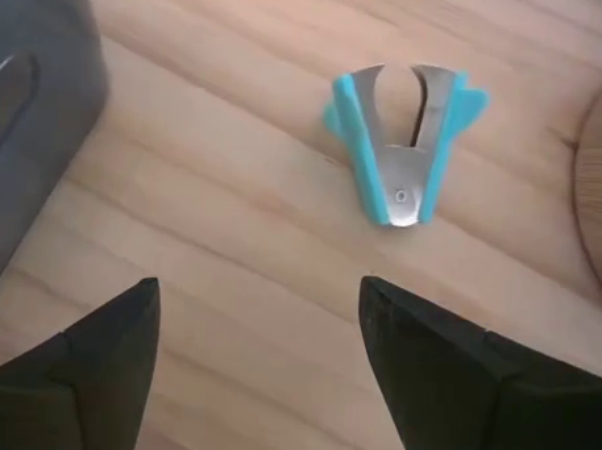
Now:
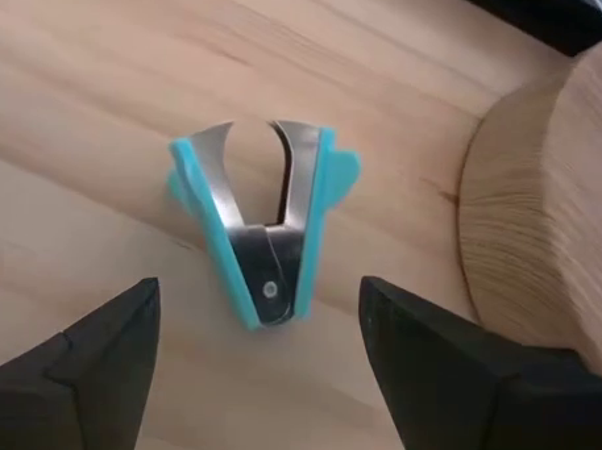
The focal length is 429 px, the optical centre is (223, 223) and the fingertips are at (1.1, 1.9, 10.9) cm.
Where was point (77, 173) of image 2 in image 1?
[258, 103]
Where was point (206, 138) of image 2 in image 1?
[361, 77]
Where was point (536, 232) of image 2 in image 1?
out of view
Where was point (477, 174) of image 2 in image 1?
[600, 120]
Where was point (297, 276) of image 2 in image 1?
[424, 189]
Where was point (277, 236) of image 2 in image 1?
[410, 155]
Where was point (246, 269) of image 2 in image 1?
[383, 177]
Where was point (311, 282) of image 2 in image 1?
[435, 194]
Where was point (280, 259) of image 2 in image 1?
[411, 173]
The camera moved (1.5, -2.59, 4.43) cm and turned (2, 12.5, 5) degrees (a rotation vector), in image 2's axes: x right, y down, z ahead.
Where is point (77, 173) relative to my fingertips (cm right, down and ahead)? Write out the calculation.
Same point in image 1: (258, 103)
Lens distortion: small
Corrected for the turn = (258, 103) rotated by (-2, -12.5, -5) degrees = (154, 120)
Disparity in x = 154 - 77 = 77 px
Pixels from centre = 154 - 223 = -69 px
Depth = (focal length × move right - pixels from centre × move ahead) / disparity = (429 × 1.5 - (-69) × 4.43) / 77 = (643.5 - (-305.67)) / 77 = 949.17 / 77 = 12.3 cm
Right of the camera = (x - centre x) × depth / focal length = (77 - 223) × 12.3 / 429 = -4.2 cm
Down from the camera = (y - centre y) × depth / focal length = (173 - 223) × 12.3 / 429 = -1.4 cm
Offset = (right, down, depth) - fingertips = (-4.2, -1.4, 12.3) - (1.1, 1.9, 10.9) = (-5.3, -3.3, 1.4) cm
Between the fingers? no
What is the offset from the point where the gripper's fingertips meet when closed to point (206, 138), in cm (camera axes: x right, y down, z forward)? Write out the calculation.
Same point in image 1: (361, 77)
Lens distortion: small
Corrected for the turn = (361, 77) rotated by (-2, -12.5, -5) degrees = (250, 92)
Disparity in y = 92 - 138 = -46 px
Pixels from centre = 92 - 223 = -131 px
Depth = (focal length × move down - pixels from centre × move ahead) / disparity = (429 × (-2.59) - (-131) × 4.43) / (-46) = (-1111.11 - (-580.33)) / (-46) = -530.78 / (-46) = 11.5 cm
Right of the camera = (x - centre x) × depth / focal length = (206 - 223) × 11.5 / 429 = -0.5 cm
Down from the camera = (y - centre y) × depth / focal length = (138 - 223) × 11.5 / 429 = -2.3 cm
Offset = (right, down, depth) - fingertips = (-0.5, -2.3, 11.5) - (1.1, 1.9, 10.9) = (-1.6, -4.2, 0.6) cm
Between the fingers? no
